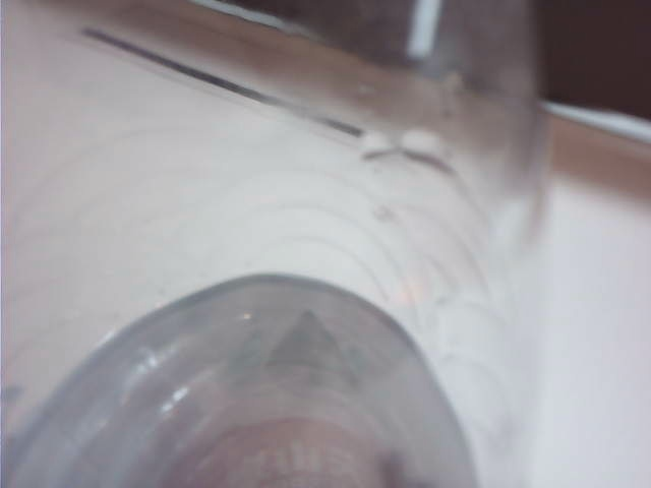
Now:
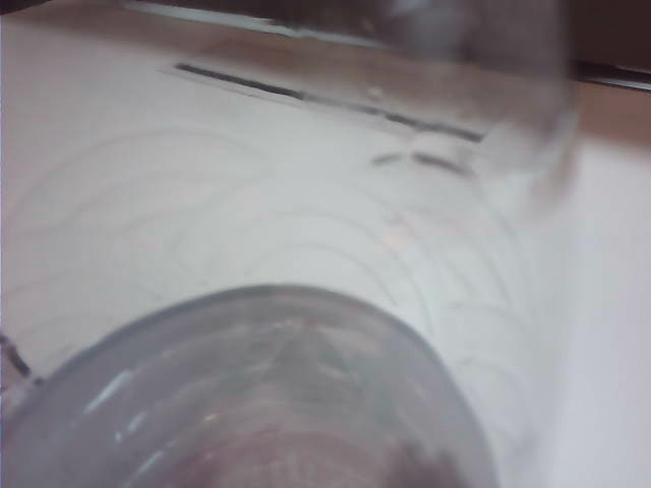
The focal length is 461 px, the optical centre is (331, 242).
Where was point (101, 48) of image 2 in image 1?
out of view
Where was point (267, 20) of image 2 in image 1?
out of view
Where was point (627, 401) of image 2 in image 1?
[495, 396]
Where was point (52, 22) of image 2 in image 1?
out of view
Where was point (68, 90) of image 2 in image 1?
out of view
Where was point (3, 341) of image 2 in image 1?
out of view
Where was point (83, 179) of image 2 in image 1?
out of view
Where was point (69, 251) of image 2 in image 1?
out of view
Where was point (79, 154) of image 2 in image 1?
out of view
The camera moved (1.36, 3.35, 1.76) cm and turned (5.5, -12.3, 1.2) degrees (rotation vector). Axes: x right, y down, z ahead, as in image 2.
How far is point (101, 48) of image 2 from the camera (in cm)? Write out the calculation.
In image 1: out of view, so can't triangulate
Depth ≈ 61.3 cm
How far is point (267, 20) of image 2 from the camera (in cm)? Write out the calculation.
In image 1: out of view, so can't triangulate
Depth ≈ 59.4 cm
